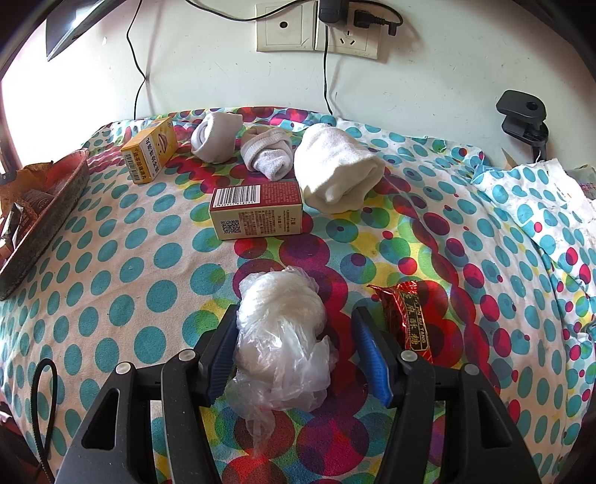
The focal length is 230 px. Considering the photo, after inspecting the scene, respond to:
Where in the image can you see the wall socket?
(317, 29)

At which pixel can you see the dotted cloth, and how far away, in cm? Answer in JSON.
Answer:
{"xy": [111, 260], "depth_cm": 14.8}

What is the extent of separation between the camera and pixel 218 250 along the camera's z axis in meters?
0.156

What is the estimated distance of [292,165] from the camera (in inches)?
8.06

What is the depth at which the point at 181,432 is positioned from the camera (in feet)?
0.130

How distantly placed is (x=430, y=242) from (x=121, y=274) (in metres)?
0.241

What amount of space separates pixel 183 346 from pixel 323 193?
13.5 centimetres

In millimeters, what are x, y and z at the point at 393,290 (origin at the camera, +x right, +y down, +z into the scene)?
(54, 21, 119)

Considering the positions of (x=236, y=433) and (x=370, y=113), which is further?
(x=370, y=113)

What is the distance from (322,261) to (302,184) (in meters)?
0.062

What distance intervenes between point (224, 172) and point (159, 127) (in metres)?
0.113

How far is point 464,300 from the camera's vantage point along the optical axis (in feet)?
0.425

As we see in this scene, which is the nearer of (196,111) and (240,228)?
(240,228)

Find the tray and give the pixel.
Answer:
(56, 201)

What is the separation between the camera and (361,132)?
0.285 metres

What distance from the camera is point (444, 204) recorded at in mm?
198

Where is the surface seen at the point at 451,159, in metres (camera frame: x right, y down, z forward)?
(0.236, -0.143, 0.271)

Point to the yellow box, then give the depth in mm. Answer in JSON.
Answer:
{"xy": [148, 148], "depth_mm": 196}

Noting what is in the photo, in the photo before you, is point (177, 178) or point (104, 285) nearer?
point (104, 285)

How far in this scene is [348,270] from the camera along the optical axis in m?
0.148

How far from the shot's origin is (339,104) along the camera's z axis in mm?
281
